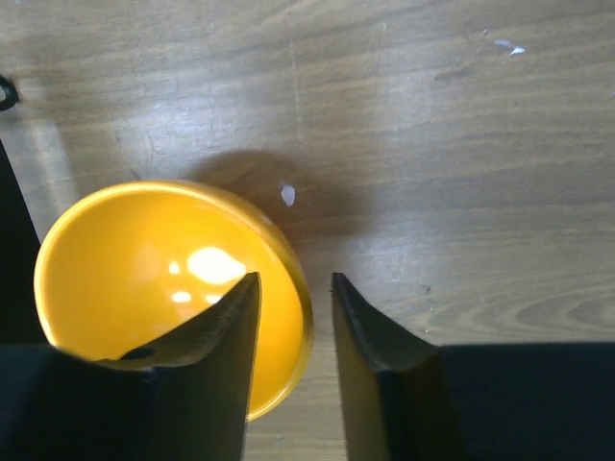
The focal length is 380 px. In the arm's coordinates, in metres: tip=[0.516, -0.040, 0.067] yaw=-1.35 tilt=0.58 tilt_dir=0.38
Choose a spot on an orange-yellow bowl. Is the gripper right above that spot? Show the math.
Orange-yellow bowl: pixel (144, 254)
Where the gripper would land: (294, 282)
Offset right in the image ≈ -0.076 m
Offset up in the image ≈ 0.000 m
Image right, in the arm's axes = (cos(yaw), sin(yaw)) = (cos(-1.35), sin(-1.35)) = (0.219, -0.976)
Image up, in the arm's axes = (-sin(yaw), cos(yaw)) = (0.976, 0.219)
Move = offset right × image right + offset up × image up = -0.076 × (0.219, -0.976) + 0.000 × (0.976, 0.219) = (-0.017, 0.074) m
Target = tip + move = (0.516, -0.040) + (-0.017, 0.074) = (0.499, 0.034) m
Distance to move = √((-0.017)² + 0.074²) = 0.076 m
Lined up (within 0.02 m)? 0.076 ≥ 0.02, so no
